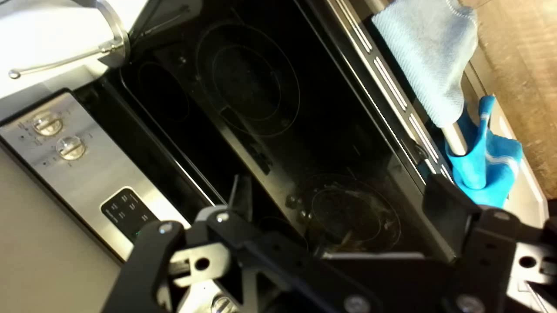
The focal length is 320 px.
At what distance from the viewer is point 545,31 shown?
1084 millimetres

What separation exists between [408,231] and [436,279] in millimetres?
584

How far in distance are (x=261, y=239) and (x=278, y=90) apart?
1.643 ft

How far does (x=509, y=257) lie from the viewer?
0.089 m

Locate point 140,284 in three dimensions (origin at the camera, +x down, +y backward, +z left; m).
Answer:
(0.033, -0.084, 0.037)

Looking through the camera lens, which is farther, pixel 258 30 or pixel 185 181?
pixel 185 181

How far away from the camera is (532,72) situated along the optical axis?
1169mm

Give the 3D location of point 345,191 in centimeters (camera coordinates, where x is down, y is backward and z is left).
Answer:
(6.8, -64.1, -12.9)

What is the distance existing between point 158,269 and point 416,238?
62.6 cm

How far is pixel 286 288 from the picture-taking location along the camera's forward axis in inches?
3.15

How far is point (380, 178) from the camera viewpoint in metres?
0.577

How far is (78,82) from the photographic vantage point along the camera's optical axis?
772 millimetres

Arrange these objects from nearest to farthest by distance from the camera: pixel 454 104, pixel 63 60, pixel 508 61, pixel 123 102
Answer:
pixel 454 104 → pixel 63 60 → pixel 123 102 → pixel 508 61

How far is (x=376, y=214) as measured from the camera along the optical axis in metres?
0.637

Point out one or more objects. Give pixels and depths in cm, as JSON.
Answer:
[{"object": "grey-blue towel", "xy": [428, 54], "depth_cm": 50.9}]

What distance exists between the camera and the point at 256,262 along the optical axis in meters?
0.089

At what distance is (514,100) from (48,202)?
1546mm

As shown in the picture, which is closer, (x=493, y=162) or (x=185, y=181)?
(x=493, y=162)
